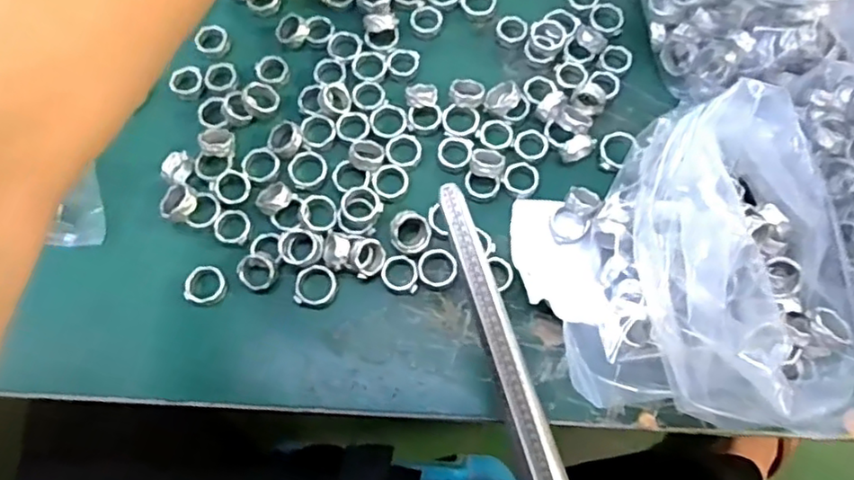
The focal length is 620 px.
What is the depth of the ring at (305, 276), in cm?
34.5
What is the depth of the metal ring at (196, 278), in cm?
34.6
